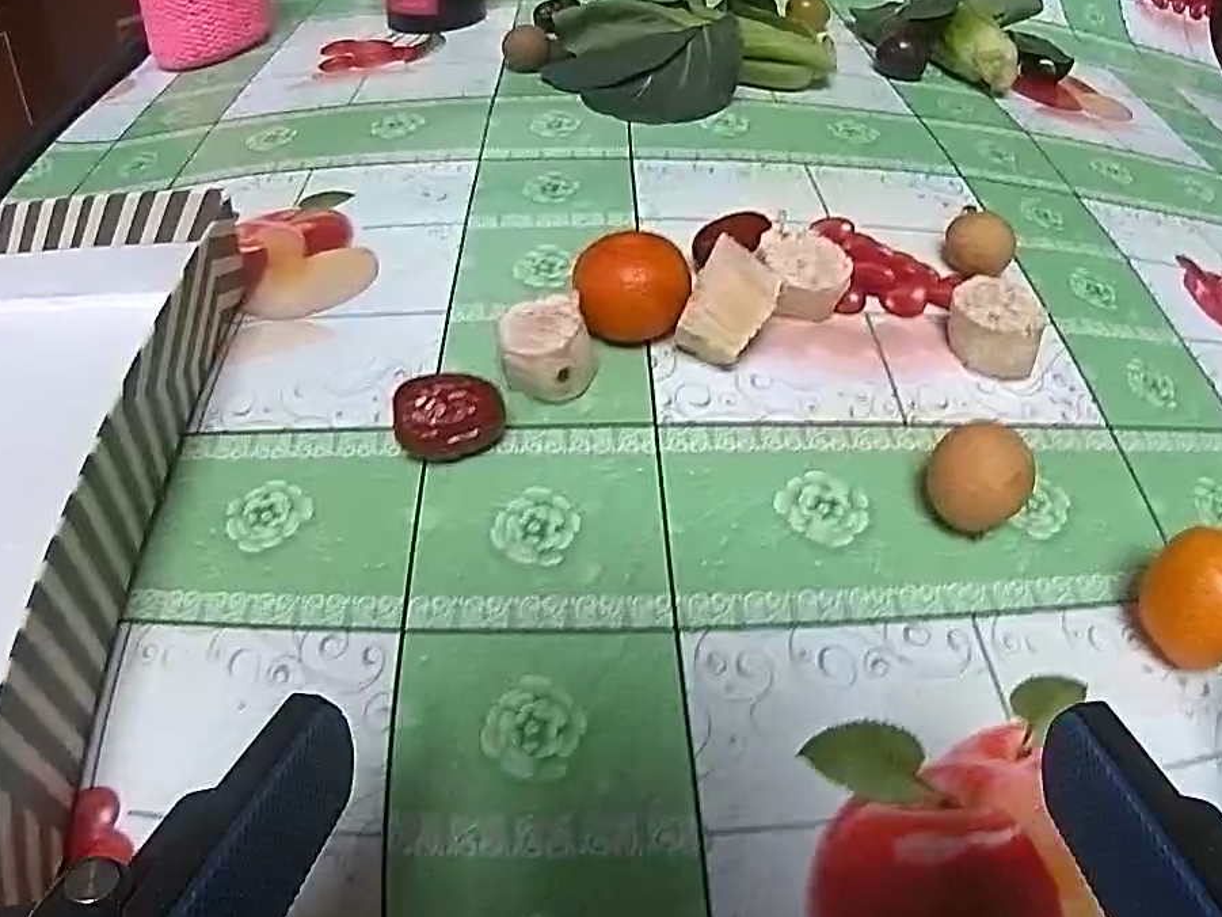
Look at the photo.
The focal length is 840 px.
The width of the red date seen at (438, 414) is 1.1 inches.
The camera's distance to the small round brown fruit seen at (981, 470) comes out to 7.4 inches.
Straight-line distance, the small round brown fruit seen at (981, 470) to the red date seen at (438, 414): 5.1 inches.
